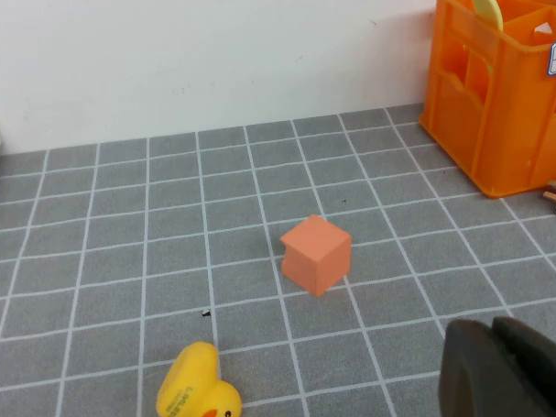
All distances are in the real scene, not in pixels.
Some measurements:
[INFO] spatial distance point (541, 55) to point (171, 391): 32 centimetres
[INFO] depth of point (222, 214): 47 centimetres
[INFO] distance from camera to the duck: 30 centimetres
